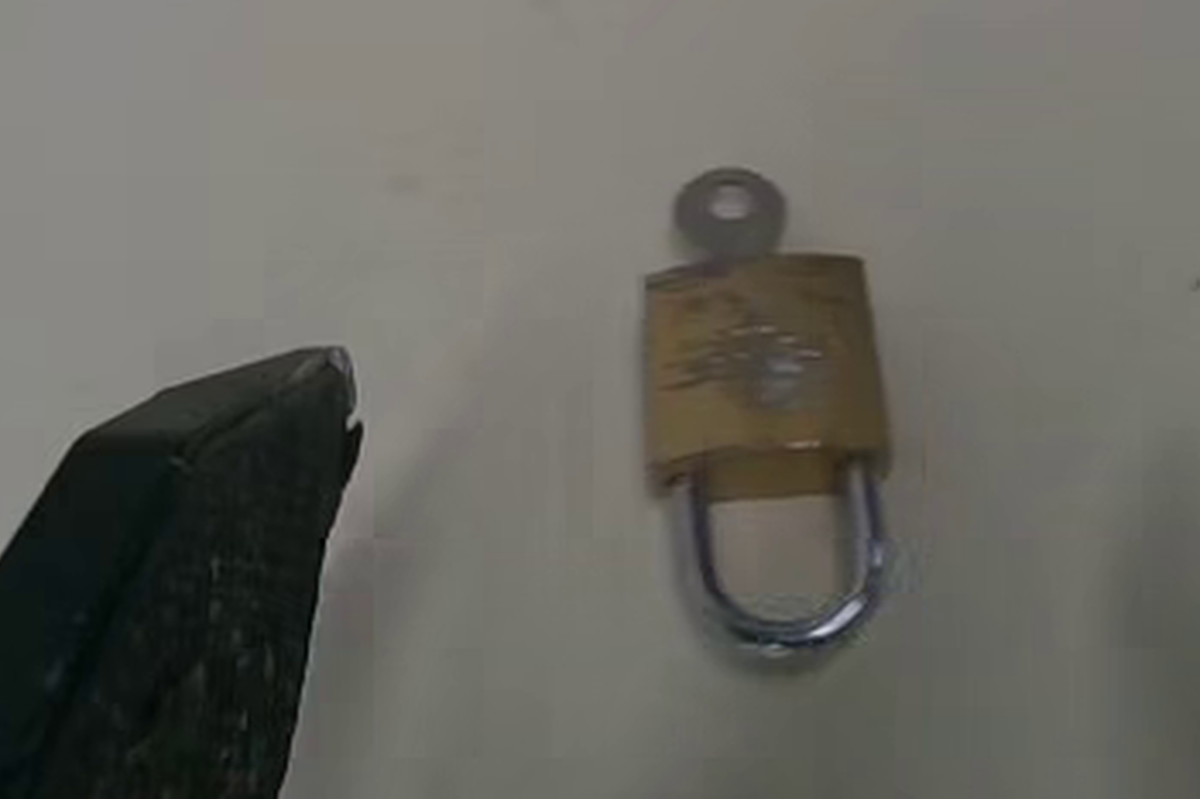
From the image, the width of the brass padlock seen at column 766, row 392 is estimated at 2 centimeters.
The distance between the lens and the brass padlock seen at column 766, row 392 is 13 centimeters.
